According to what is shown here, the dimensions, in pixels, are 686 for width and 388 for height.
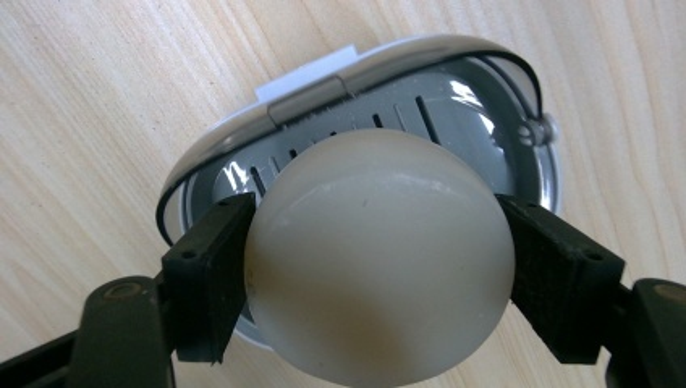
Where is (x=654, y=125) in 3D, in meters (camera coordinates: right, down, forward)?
(0.141, -0.031, 0.158)

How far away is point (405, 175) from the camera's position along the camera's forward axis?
0.07 metres

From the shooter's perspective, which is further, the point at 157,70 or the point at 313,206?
the point at 157,70

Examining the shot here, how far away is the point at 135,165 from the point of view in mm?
157

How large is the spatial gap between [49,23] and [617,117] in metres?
0.24

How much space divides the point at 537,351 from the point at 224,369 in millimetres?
181

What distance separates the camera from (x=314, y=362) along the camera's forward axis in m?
0.09

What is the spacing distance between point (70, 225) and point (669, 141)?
11.12 inches

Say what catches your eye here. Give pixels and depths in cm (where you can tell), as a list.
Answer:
- oval dish (452,55)
- pale ball (377,259): 7.6 cm

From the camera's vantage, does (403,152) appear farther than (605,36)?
No

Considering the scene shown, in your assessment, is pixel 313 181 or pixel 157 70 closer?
pixel 313 181

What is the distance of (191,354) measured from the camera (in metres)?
0.07

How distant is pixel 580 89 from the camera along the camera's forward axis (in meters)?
0.15

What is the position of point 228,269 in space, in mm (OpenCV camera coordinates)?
(-24, 16, 76)

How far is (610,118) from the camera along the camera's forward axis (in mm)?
156

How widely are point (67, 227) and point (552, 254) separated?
0.20 m

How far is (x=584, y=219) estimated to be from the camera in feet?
0.57

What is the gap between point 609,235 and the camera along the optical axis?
0.18m
